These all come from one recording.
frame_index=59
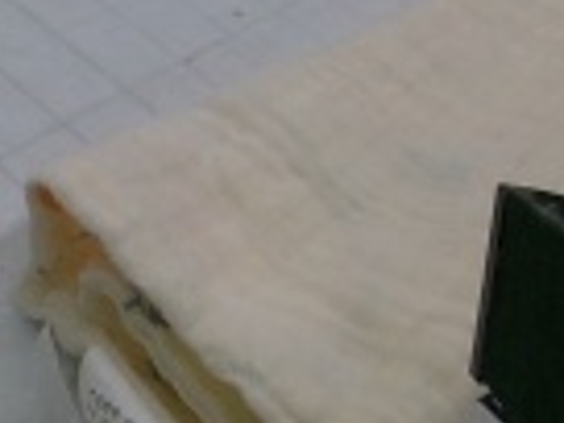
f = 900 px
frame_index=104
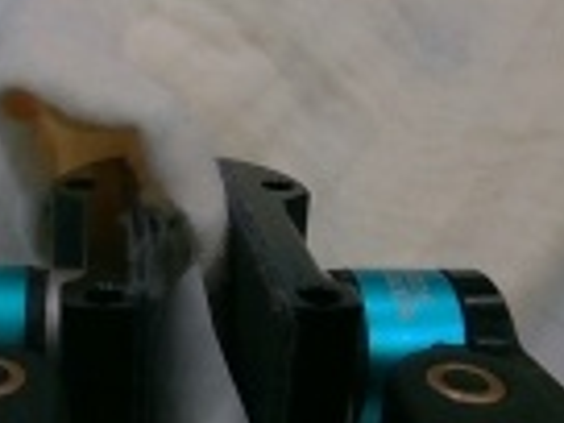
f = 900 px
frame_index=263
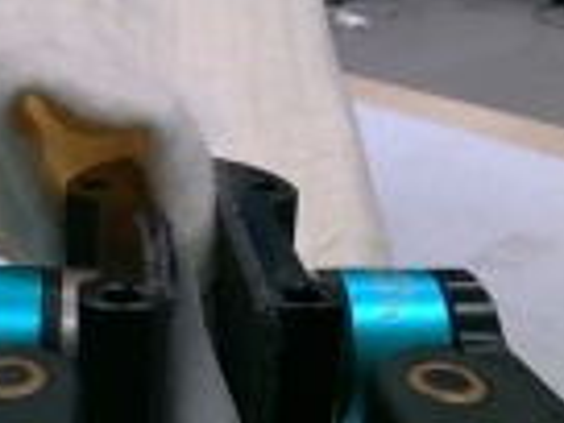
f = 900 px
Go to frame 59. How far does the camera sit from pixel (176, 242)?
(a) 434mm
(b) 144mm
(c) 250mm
(b)
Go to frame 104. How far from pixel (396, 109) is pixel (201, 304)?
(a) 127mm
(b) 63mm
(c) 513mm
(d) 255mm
(b)
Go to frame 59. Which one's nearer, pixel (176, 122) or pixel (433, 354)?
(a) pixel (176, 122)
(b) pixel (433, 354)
(b)
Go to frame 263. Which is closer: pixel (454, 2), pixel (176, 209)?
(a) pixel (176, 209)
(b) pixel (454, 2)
(a)
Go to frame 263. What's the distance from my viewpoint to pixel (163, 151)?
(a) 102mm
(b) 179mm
(a)
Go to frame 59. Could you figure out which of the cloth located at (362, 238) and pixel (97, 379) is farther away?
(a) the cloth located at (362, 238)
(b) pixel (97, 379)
(a)
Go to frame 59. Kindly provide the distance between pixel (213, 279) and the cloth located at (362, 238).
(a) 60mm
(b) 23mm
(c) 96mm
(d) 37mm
(d)
